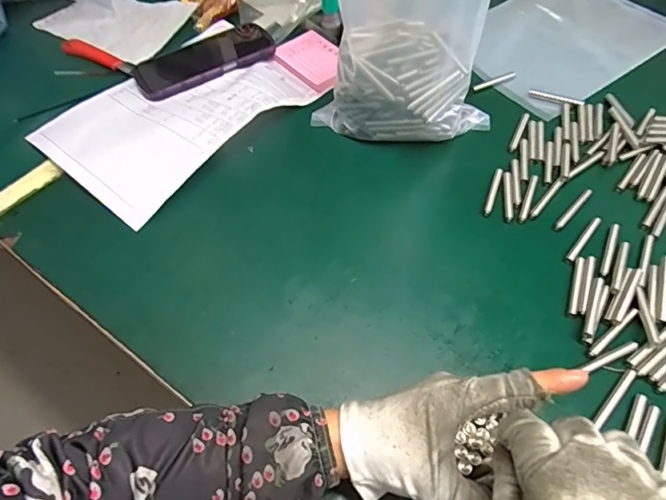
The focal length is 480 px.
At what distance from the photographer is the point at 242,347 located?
15.14 inches

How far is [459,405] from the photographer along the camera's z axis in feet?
0.909

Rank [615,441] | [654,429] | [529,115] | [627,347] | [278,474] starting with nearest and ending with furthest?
1. [615,441]
2. [278,474]
3. [654,429]
4. [627,347]
5. [529,115]

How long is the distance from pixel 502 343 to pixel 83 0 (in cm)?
80.8

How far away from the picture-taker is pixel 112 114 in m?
0.559

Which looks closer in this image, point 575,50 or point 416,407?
point 416,407

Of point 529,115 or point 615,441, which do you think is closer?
point 615,441

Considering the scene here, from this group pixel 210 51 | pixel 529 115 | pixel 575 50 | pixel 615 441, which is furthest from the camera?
pixel 210 51

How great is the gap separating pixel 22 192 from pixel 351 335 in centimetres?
37.8

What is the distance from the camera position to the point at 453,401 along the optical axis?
278 millimetres

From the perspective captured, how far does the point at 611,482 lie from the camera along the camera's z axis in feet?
0.649

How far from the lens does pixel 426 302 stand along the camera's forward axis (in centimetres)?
40.4

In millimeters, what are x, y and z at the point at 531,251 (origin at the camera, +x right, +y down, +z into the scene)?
(176, 1, 428)

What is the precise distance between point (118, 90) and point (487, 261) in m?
0.484

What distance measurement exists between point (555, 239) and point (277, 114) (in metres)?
0.307

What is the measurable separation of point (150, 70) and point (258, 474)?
0.510 m

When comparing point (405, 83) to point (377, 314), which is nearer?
point (377, 314)

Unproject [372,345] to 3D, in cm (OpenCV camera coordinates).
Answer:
(3.1, 7.5, 38.0)

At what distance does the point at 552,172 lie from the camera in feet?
1.562

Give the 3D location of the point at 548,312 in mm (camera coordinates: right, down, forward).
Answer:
(174, 51, 390)

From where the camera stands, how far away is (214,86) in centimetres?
57.4

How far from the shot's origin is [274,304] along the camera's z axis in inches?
16.02

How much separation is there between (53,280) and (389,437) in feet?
1.090
